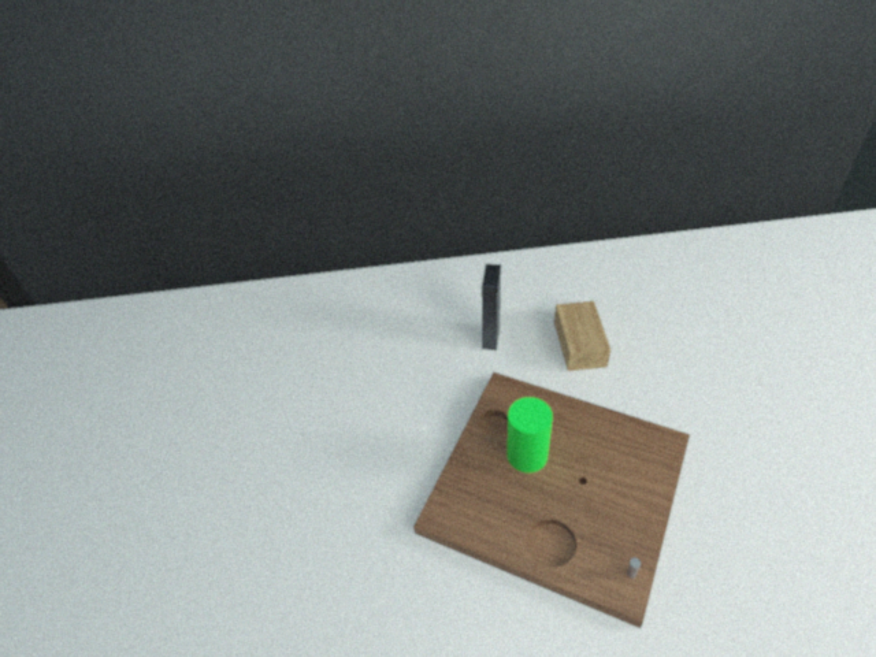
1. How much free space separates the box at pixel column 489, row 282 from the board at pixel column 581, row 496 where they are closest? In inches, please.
1.4 inches
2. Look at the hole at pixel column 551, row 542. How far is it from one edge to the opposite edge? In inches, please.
1.6 inches
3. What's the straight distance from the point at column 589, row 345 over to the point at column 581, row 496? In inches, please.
6.1 inches
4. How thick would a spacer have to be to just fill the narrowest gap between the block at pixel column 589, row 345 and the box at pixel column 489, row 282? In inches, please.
2.2 inches
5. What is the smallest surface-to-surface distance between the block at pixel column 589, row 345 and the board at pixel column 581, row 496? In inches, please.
1.4 inches
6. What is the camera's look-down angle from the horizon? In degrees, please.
47°
